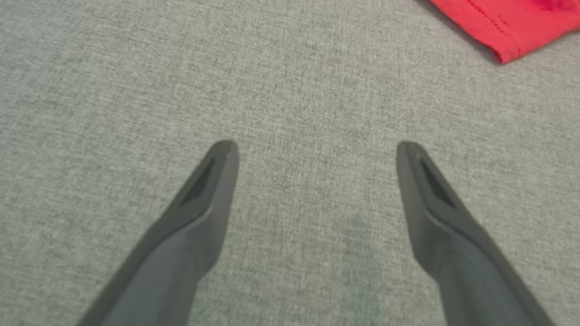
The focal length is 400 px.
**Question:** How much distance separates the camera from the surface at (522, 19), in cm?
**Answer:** 18.4 cm.

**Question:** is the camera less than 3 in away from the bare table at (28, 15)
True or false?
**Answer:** False.

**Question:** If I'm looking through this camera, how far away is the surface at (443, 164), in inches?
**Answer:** 5.7 in.

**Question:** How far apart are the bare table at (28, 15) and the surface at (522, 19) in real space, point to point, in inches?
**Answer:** 8.4 in.

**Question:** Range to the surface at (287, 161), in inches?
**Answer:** 5.3 in.

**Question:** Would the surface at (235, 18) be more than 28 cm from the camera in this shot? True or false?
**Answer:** False.

